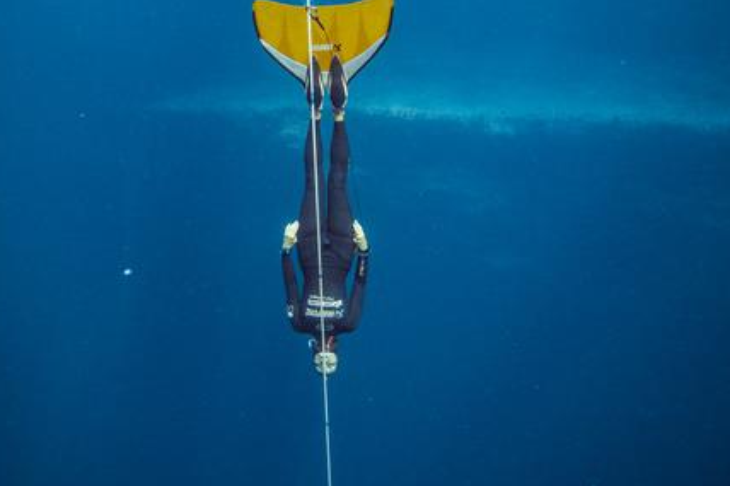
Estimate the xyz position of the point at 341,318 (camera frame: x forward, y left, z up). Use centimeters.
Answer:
(442, 19, -54)

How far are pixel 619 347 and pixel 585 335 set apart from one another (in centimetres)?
54

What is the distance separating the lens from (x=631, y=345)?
9639mm

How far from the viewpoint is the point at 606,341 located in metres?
9.69

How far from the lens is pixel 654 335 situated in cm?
954

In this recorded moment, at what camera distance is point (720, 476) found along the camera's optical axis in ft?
31.8

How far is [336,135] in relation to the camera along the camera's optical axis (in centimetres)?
442

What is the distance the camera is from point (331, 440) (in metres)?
9.44

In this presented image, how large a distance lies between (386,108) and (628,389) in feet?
19.1

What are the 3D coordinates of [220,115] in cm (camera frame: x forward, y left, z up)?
(816, 209, 185)

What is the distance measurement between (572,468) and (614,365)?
1.71m

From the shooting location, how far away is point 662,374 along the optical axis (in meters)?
9.68

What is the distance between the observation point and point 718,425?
9723mm

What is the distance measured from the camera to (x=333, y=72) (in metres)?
4.03

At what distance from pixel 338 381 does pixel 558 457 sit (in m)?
3.64

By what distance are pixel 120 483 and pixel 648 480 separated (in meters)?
8.00

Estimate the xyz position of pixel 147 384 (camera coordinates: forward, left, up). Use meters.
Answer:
(9.02, 3.39, -2.17)

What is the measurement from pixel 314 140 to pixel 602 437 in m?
7.67
